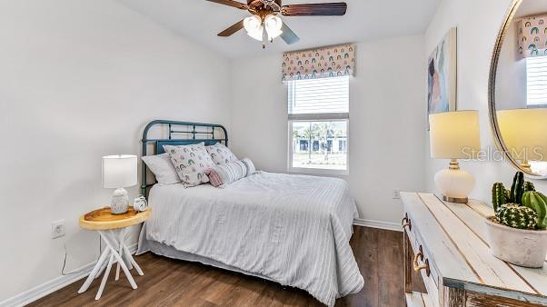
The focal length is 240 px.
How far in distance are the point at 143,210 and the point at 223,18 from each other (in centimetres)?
221

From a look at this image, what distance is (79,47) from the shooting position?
210 cm

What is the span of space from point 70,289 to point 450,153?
9.65 feet

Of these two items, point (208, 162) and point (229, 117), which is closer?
point (208, 162)

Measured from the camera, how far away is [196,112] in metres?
3.47

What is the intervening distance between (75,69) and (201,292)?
2168 millimetres

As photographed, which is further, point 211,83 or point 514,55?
point 211,83

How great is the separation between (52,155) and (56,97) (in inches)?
18.7

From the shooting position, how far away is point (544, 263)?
28.2 inches

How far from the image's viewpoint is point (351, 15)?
8.69 feet

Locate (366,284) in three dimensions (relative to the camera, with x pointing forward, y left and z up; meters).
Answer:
(2.00, -0.78, -1.10)

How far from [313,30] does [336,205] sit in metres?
2.23

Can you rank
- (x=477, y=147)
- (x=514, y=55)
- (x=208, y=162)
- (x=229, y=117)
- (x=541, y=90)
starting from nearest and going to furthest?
(x=541, y=90)
(x=514, y=55)
(x=477, y=147)
(x=208, y=162)
(x=229, y=117)

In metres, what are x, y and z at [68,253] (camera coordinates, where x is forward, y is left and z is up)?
(2.03, 1.74, -0.85)

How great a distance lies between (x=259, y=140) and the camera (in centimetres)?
402

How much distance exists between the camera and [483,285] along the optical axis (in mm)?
634

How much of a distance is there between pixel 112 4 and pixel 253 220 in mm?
2481

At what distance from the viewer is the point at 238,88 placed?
4176mm

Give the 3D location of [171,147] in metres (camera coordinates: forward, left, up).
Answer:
(2.70, 1.15, 0.07)

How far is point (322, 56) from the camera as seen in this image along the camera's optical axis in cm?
349

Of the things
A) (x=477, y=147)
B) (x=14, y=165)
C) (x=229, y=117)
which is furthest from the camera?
(x=229, y=117)

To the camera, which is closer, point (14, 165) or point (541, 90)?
point (541, 90)

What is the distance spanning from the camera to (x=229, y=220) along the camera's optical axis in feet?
6.88
